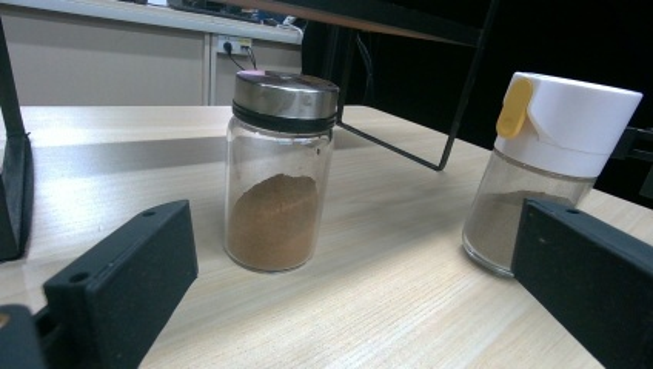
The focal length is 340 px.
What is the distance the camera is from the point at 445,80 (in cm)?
126.1

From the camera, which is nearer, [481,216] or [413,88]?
[481,216]

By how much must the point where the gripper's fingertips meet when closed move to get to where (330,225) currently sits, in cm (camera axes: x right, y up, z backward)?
(-0.7, -2.5, -15.6)

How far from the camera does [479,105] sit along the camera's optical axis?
116.7cm

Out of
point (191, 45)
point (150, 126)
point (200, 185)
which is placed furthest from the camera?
point (191, 45)

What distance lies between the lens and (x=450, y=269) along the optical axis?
24.1cm

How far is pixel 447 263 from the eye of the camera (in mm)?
247

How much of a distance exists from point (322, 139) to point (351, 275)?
9.2 cm

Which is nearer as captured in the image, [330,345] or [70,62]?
[330,345]

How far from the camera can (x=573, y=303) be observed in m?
0.074

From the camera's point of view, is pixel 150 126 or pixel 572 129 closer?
pixel 572 129

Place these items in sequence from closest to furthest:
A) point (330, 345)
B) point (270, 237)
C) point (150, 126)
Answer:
point (330, 345)
point (270, 237)
point (150, 126)

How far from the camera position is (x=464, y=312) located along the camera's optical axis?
0.202 meters

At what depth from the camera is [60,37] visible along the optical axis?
4.119 feet

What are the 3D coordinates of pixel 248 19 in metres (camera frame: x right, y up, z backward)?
(-0.427, 0.910, -1.824)

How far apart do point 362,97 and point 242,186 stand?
148.9cm

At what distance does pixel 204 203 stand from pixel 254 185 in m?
0.106

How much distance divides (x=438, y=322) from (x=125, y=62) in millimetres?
1646

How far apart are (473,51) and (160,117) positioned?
3.591 ft

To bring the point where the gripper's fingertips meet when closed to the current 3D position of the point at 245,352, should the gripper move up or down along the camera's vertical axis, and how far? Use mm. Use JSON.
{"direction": "down", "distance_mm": 70}

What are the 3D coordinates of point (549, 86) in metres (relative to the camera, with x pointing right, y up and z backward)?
(0.120, 0.053, -0.180)

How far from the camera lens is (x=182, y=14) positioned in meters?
1.502

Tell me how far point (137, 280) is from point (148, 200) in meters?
0.216

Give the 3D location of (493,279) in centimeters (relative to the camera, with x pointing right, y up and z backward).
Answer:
(12.0, -6.8, -23.9)

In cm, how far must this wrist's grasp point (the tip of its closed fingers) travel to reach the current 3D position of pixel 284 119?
7.4

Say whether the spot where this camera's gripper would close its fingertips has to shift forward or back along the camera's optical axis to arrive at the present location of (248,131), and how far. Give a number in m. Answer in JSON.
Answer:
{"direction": "forward", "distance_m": 0.059}

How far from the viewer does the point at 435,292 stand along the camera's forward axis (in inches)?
8.43
